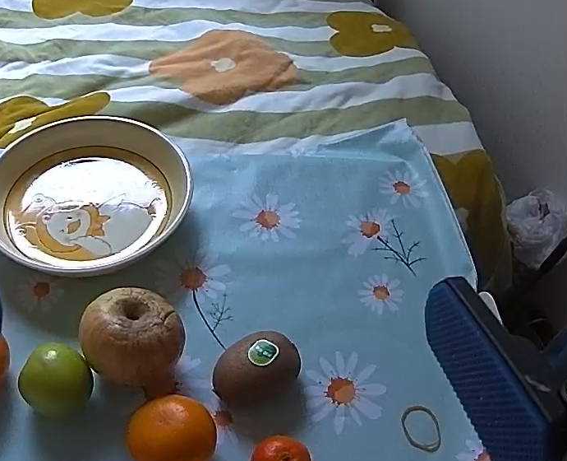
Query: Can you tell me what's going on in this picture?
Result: Several pieces of fruit and a shallow bowl sit on a light blue floral cloth, with a striped, flowery fabric behind them and a dark blue ribbed gripper finger at the right.
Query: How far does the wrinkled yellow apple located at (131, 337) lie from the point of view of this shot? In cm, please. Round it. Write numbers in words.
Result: Thirty-one centimetres
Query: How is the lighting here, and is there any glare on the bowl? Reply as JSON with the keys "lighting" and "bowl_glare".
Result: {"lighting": "dim, natural-looking light", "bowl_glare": true}
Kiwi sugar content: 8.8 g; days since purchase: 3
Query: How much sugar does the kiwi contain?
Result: The kiwi contains 8.8 g of sugar.
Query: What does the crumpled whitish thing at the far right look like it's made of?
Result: Thin plastic, like a bag
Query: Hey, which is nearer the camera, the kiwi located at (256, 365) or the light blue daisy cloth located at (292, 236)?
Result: The kiwi
